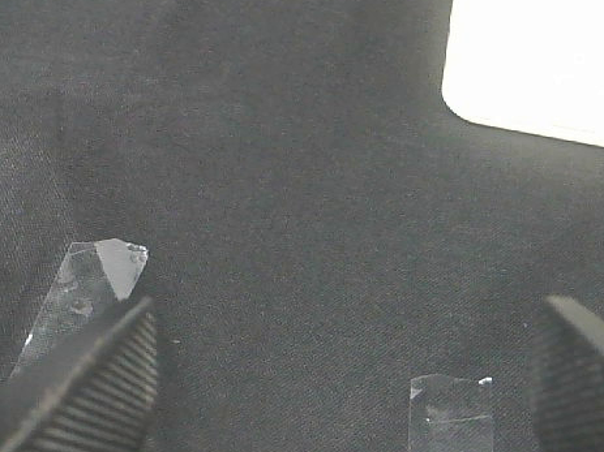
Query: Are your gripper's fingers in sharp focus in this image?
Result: No, the gripper fingers look somewhat blurry.
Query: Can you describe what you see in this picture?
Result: I see a dark cloth surface with two pieces of clear tape on it, part of a bright white object with a rounded corner at the top right, and my ridged gripper fingers at the lower left and right edges.
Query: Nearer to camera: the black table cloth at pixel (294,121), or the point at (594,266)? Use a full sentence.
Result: Between the black table cloth at pixel (294,121) and the point at (594,266), the one closer to the camera is the point at (594,266).
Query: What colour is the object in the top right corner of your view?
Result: It is white.
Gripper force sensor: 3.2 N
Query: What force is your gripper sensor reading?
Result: My gripper force sensor reads 3.2 N.
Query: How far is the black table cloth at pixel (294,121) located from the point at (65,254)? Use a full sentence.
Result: Between the black table cloth at pixel (294,121) and the point at (65,254), the distance is 17.6 cm.
